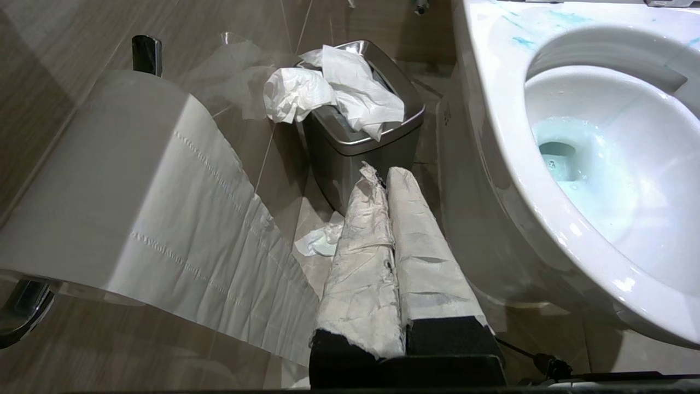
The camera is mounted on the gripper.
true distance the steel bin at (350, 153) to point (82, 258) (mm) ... 459
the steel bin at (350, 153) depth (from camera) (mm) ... 574
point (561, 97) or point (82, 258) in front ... point (82, 258)
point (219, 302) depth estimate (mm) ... 238
